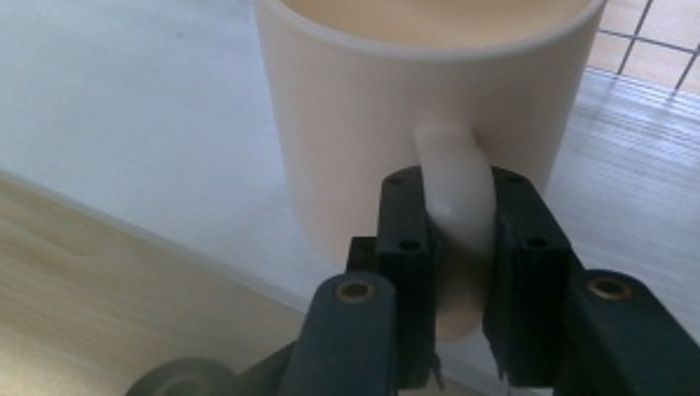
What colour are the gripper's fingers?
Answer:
Black or very dark grey
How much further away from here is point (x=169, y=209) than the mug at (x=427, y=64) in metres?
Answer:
0.104 m
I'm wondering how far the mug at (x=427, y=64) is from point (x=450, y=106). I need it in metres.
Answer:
0.010 m
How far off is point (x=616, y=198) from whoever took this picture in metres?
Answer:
0.177 m
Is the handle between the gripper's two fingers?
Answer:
Yes, the handle is between the two fingers.
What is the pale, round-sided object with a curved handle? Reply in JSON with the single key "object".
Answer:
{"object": "mug"}
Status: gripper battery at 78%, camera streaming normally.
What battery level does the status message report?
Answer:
The gripper battery is at 78%.
